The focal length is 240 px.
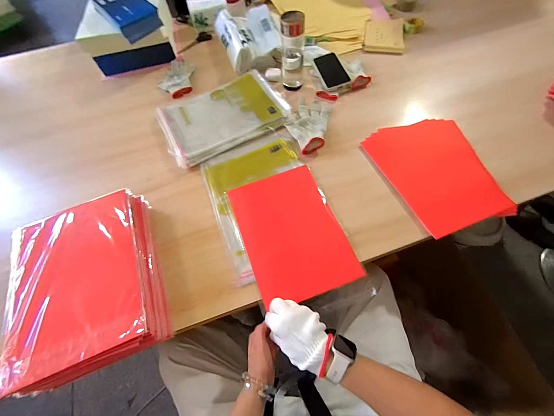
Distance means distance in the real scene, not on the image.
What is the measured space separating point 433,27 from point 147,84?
101.2cm

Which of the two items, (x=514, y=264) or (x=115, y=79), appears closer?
(x=115, y=79)

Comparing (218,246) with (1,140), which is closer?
(218,246)

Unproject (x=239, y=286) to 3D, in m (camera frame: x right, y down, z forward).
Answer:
(-0.075, 0.157, 0.475)

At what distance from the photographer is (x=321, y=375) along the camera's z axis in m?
0.348

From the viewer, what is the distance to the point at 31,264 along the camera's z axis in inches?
17.22

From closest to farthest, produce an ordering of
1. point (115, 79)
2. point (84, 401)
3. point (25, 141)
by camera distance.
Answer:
point (25, 141) < point (115, 79) < point (84, 401)

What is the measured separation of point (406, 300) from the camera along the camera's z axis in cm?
102.0

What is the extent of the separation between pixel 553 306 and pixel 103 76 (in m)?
2.112

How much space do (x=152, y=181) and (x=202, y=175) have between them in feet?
0.427

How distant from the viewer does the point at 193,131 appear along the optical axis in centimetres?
66.7

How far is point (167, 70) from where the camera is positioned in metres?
0.823

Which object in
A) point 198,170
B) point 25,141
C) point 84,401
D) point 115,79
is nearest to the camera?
point 198,170

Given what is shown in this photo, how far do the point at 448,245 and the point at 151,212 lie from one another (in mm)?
1180

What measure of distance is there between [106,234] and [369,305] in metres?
0.577

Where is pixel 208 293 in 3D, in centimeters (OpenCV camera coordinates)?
(-13.6, 17.1, 47.2)

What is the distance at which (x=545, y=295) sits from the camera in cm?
113.2

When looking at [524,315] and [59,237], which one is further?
[524,315]

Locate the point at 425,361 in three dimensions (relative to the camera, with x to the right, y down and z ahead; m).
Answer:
(0.502, 0.518, 0.805)

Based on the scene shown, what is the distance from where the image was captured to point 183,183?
59.9 centimetres

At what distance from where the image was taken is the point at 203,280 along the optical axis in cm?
48.4

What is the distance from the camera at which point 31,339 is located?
378 millimetres

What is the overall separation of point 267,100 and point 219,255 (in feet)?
1.557
